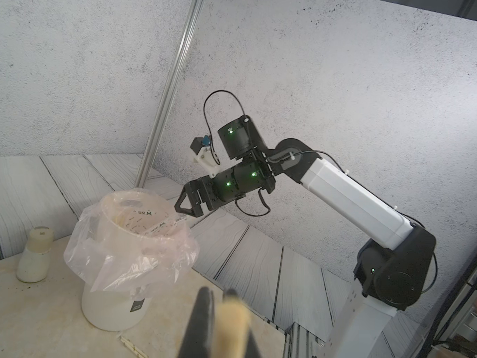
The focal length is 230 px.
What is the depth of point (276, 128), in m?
0.753
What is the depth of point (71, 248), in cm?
41.2
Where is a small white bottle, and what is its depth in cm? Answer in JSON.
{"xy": [34, 255], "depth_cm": 52.6}
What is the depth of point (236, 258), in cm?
82.1
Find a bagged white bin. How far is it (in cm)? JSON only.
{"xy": [110, 308], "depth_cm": 49.3}
